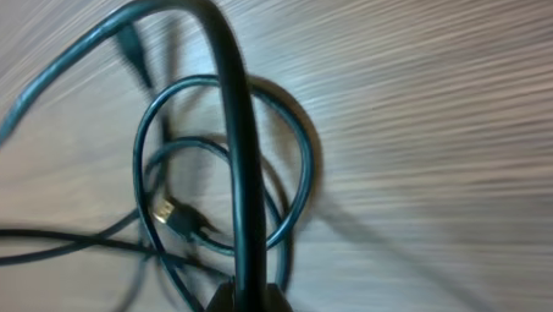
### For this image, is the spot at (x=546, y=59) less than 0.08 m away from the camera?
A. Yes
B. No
B

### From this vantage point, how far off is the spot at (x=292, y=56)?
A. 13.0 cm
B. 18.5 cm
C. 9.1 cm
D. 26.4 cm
B

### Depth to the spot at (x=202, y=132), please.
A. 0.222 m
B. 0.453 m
A

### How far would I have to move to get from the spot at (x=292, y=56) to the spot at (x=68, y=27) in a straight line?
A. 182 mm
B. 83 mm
A

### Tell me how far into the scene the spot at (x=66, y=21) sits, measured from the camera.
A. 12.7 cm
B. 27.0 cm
B

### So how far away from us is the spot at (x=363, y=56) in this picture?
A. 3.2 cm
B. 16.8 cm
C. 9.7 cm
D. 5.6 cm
B

